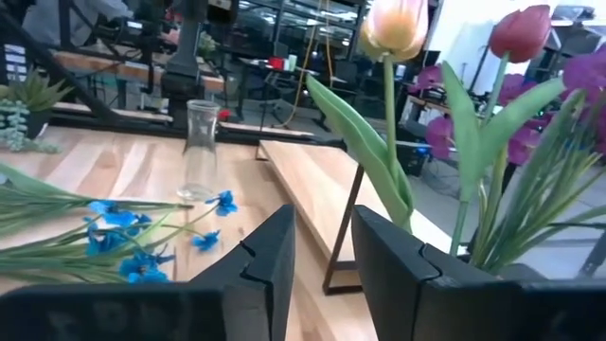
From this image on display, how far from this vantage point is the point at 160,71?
1.519 meters

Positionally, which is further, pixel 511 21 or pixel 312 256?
pixel 312 256

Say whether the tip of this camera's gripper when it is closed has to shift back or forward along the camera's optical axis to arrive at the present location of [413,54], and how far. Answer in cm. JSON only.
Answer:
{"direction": "forward", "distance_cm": 6.2}

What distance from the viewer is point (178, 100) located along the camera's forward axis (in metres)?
0.673

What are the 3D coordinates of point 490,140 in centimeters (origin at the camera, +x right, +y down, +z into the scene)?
(12.3, -1.8, 19.9)

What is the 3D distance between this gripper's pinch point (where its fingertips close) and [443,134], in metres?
0.218

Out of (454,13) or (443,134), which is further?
(454,13)

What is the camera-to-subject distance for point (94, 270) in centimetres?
28.5

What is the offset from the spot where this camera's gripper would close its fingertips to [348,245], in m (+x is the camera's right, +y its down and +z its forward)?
(0.044, 0.071, 0.243)

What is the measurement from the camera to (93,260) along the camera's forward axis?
288mm

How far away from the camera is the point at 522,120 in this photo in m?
0.199

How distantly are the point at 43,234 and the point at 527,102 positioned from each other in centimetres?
46.5

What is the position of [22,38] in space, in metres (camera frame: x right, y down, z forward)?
(-0.520, -0.241, 0.567)

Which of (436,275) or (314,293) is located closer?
(436,275)

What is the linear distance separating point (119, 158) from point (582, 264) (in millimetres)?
3112

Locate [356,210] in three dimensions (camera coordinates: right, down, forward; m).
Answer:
(0.018, 0.014, 0.100)

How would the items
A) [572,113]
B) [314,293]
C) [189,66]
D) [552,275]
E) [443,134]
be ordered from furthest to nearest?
[552,275]
[189,66]
[314,293]
[443,134]
[572,113]

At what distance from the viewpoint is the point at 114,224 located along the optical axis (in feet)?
0.862

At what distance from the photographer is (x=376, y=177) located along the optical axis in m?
0.170

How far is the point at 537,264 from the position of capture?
2.166 metres

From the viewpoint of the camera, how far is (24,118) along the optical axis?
19.49 inches

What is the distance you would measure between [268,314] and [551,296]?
0.153ft

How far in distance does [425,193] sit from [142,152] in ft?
9.550

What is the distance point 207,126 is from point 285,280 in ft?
1.306

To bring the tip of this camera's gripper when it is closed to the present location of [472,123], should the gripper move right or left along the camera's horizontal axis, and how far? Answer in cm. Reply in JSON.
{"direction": "right", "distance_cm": 10.5}

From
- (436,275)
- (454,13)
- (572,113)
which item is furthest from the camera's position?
(454,13)

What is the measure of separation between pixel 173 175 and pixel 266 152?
0.179 meters
